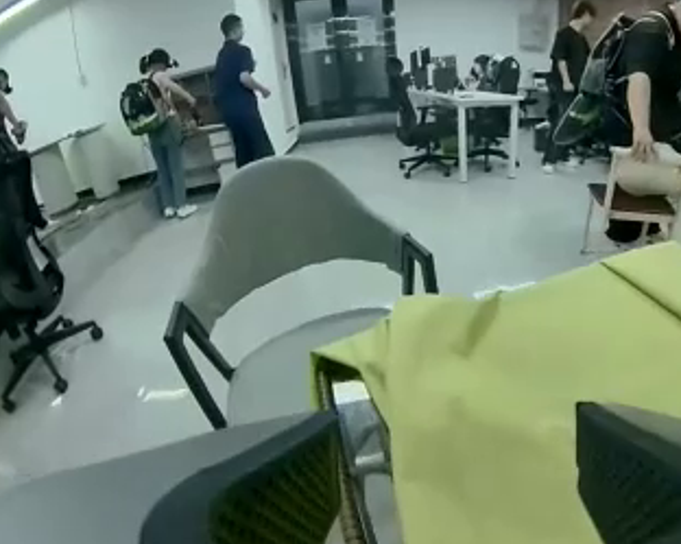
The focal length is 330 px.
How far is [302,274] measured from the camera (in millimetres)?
1884

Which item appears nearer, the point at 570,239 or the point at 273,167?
the point at 273,167

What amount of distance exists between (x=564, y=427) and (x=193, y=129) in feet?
11.75

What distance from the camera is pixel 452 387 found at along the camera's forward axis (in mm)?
309

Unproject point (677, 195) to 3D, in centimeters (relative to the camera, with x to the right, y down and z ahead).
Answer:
(135.3, -31.9, 85.0)

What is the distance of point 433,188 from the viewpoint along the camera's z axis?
8.828 ft

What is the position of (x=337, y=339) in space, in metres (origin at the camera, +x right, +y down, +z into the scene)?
(-0.010, 0.149, 0.739)

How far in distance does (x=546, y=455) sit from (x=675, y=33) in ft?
5.59

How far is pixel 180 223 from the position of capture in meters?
3.01

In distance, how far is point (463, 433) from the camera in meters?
0.27

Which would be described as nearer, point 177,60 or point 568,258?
point 568,258

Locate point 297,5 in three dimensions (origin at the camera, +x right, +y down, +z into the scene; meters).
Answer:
(-0.999, -4.256, 4.647)

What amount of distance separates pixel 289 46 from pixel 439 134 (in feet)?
12.25

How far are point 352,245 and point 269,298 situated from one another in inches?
41.37

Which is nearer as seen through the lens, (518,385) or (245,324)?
(518,385)

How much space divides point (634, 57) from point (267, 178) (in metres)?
1.45

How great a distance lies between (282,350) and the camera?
0.75m

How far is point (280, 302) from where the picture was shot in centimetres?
170.1

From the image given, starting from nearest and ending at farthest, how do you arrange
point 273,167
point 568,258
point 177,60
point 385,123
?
point 273,167, point 568,258, point 177,60, point 385,123

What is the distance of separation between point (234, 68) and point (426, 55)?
7.859 feet

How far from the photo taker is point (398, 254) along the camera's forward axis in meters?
0.72

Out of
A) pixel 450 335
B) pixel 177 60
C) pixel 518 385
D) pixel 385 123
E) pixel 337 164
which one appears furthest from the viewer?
pixel 385 123

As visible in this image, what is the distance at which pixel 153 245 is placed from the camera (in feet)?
8.82
